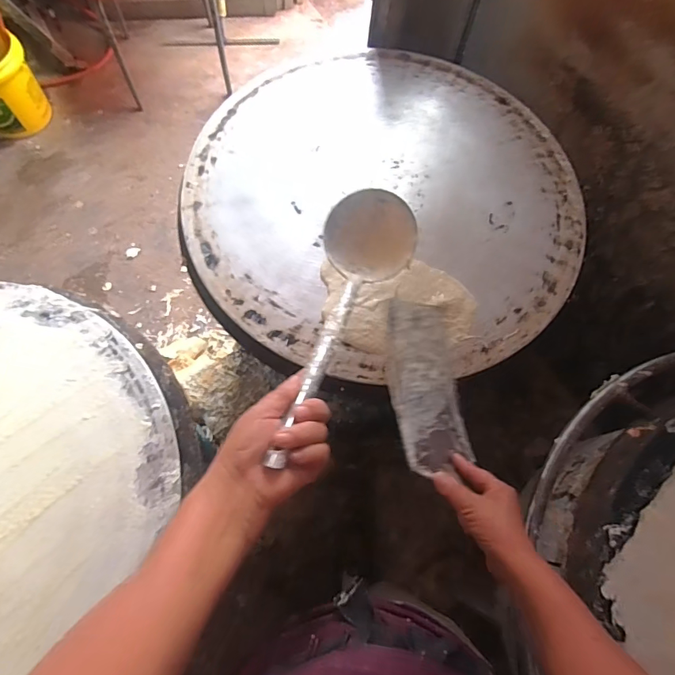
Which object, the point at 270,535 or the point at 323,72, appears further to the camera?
the point at 270,535

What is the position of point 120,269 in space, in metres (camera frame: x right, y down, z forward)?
(-0.712, -0.223, 1.437)

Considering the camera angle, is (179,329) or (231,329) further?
(179,329)

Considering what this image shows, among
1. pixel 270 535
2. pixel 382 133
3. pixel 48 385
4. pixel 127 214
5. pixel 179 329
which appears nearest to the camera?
pixel 48 385

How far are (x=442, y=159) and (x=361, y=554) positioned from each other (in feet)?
3.314

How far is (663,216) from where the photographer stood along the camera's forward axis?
852mm

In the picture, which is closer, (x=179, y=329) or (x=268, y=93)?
(x=268, y=93)

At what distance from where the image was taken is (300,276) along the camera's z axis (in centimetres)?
63.2

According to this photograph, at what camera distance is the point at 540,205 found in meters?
0.700

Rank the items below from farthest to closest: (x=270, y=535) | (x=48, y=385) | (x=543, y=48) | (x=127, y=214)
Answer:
(x=127, y=214) > (x=270, y=535) > (x=543, y=48) > (x=48, y=385)

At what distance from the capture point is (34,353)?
0.590 meters

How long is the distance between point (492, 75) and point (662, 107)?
1.107ft

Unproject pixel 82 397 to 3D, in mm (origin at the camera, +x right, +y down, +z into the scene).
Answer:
(-334, 79, 574)

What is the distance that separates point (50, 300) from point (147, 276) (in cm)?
85.8

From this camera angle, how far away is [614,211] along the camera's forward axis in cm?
92.4

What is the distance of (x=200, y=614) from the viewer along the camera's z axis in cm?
29.7

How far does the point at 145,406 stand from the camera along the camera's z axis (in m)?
0.577

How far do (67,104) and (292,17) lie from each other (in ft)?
3.212

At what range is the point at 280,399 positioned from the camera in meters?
0.377

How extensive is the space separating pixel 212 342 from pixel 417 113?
2.940 feet

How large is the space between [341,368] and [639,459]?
38.8cm

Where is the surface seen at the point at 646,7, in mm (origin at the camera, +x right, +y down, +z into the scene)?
(497, -530, 706)

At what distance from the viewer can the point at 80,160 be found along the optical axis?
58.09 inches
